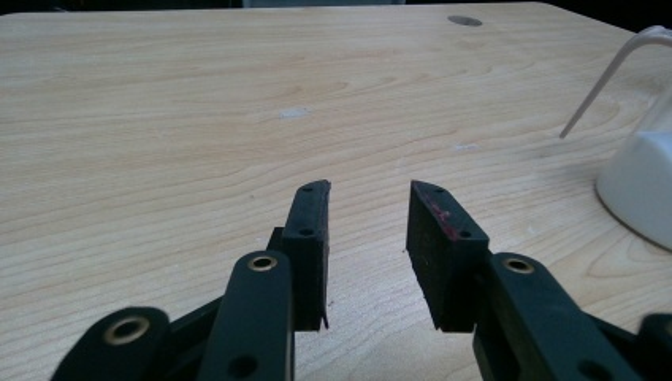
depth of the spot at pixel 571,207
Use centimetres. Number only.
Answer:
20.3
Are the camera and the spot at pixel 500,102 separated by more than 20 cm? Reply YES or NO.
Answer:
YES
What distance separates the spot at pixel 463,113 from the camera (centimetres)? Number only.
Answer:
27.9
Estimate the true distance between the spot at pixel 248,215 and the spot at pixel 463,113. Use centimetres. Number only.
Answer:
19.5
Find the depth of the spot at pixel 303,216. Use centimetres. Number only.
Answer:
8.3
